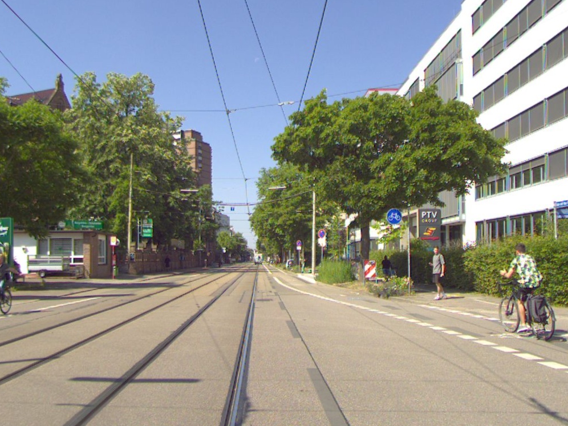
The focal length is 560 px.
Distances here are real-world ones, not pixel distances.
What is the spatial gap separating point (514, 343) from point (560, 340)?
2.40 ft

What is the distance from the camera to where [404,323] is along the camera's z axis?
10726 millimetres

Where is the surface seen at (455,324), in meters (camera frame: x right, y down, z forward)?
(3.26, 2.05, 10.84)

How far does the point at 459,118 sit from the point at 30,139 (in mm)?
22486

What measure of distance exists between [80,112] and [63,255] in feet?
99.8

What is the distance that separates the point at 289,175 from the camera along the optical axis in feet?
203

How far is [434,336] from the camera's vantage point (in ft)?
30.1

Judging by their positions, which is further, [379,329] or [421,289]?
[421,289]

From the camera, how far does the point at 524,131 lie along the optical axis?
35813 mm

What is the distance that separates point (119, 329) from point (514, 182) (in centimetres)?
3251

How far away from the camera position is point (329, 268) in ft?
109

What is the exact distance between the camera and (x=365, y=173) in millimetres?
23534

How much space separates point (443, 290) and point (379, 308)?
244 inches

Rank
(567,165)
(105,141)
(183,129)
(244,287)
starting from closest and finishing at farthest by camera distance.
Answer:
1. (244,287)
2. (567,165)
3. (105,141)
4. (183,129)

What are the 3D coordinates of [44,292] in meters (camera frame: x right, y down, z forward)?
(-9.22, 2.93, 20.95)

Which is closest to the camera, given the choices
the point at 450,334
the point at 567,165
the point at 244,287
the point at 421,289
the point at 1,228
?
the point at 450,334

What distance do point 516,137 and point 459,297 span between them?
76.4ft

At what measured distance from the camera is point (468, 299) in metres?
16.2

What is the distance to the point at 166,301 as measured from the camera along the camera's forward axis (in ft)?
52.0

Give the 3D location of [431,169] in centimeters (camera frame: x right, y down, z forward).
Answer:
(580, -163, 2272)

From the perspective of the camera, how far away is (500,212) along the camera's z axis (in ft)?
129

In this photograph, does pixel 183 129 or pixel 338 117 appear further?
pixel 183 129
